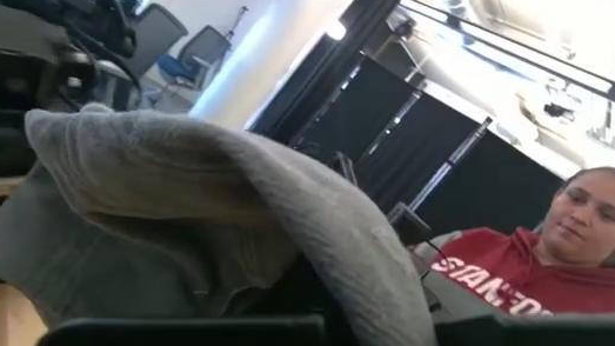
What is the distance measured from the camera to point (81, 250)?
118mm

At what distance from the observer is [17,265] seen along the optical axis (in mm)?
119

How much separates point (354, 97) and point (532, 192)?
135.1 centimetres

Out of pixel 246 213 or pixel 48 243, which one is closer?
pixel 246 213

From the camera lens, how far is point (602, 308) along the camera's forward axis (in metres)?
0.552

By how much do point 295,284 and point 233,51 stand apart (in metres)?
4.522

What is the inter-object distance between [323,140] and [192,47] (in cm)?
221.4

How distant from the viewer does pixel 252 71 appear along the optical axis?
4.214 m

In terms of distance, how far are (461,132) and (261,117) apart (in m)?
1.569

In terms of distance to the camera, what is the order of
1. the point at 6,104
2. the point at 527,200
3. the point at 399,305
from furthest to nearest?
the point at 527,200 → the point at 6,104 → the point at 399,305

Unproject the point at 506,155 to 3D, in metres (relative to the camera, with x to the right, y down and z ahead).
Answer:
(1.191, -0.102, 2.245)

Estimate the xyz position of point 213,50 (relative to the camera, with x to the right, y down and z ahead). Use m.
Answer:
(-1.037, -1.359, 4.235)

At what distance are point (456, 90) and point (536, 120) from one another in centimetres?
82.3

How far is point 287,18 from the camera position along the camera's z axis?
4.149 metres

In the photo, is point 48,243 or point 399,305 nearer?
point 399,305

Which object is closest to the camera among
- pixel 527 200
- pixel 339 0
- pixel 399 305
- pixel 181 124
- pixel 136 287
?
pixel 399 305

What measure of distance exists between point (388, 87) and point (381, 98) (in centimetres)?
9.3

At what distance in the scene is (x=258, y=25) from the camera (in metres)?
4.214

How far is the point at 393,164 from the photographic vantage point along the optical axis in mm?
2609

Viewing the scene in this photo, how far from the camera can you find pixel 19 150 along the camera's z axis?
203 millimetres

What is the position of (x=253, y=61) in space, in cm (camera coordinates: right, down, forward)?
(-59.2, -122.4, 421.7)

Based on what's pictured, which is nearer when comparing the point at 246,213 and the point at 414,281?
the point at 414,281

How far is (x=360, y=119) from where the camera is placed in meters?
2.786
